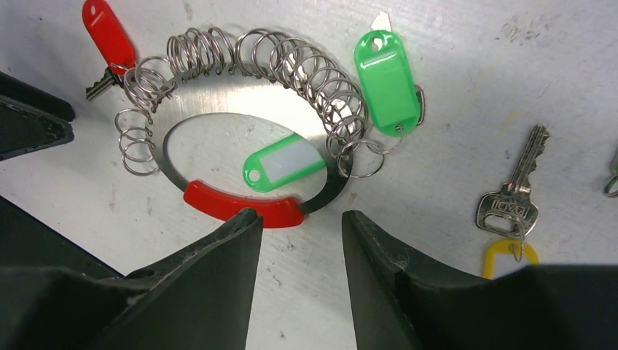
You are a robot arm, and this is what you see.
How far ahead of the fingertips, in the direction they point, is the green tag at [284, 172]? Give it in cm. 3.3 cm
